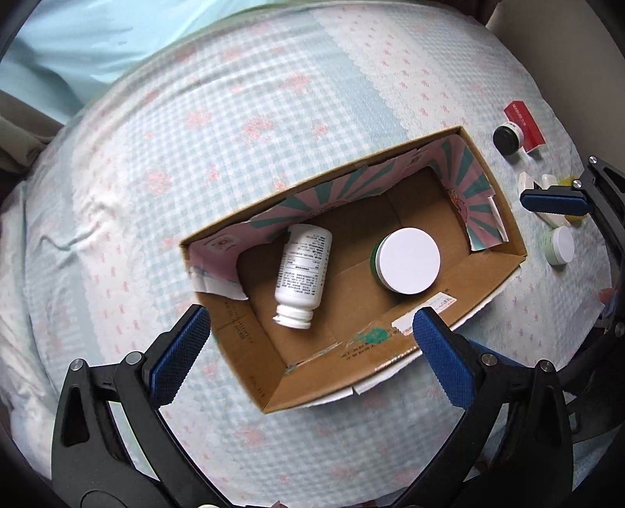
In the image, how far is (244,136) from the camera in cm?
30.9

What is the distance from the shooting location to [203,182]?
29.8 centimetres

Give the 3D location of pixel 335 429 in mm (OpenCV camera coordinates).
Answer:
(33, 255, 268)

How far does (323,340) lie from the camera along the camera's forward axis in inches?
10.78

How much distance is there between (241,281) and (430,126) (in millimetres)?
362

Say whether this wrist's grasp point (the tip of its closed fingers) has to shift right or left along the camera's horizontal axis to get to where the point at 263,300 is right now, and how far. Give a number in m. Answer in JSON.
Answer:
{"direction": "left", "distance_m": 0.057}

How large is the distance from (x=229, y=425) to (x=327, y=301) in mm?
232

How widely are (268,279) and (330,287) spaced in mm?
74

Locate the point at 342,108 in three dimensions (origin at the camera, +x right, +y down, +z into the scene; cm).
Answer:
(4.6, -21.5, 31.8)

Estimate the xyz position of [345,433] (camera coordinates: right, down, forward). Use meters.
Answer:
(0.049, 0.264, 0.268)

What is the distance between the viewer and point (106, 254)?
0.888 feet

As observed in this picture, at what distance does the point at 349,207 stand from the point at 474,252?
7.85 inches

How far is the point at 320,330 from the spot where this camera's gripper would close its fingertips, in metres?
0.16

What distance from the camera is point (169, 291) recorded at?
28.1 centimetres

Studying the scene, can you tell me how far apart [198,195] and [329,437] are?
389 mm

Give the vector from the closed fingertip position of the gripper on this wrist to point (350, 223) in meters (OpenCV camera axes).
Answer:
(0.048, -0.067, 0.162)

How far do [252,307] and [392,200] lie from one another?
0.733 feet

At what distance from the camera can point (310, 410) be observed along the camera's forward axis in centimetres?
27.1

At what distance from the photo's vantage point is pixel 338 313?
279mm

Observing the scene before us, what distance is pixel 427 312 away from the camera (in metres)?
0.11

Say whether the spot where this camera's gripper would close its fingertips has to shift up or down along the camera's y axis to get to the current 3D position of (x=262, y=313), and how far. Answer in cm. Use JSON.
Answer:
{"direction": "down", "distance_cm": 4.2}

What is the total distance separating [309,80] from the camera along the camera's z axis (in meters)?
0.32
